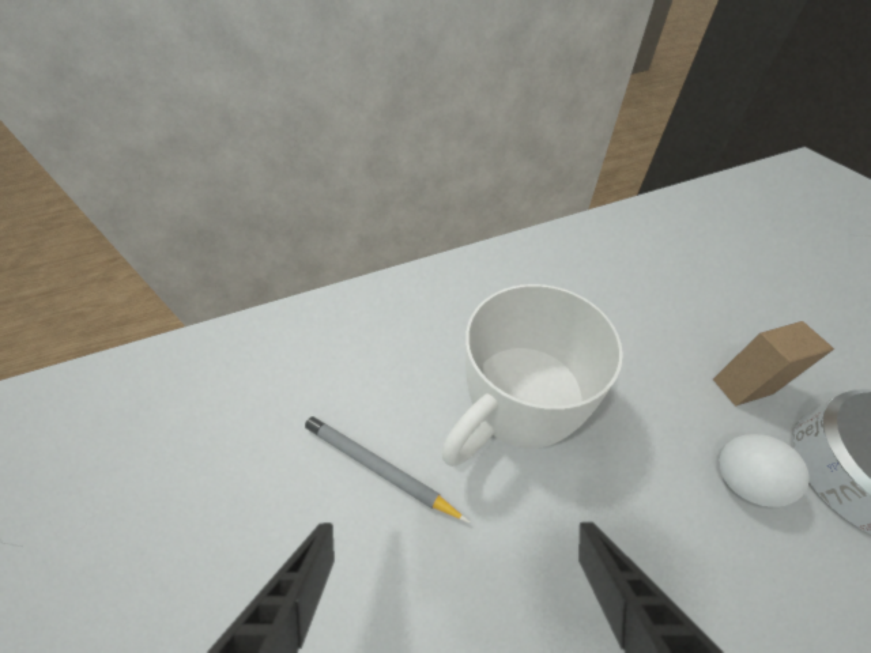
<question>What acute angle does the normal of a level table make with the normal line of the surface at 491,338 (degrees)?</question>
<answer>approx. 84 deg</answer>
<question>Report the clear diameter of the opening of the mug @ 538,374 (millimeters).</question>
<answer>approx. 86mm</answer>
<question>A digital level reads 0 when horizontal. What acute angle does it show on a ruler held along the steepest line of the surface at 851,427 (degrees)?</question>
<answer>approx. 0 deg</answer>
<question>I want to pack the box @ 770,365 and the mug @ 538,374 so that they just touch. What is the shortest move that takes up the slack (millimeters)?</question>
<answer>approx. 95mm</answer>
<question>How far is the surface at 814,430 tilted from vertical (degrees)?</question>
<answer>approx. 0 deg</answer>
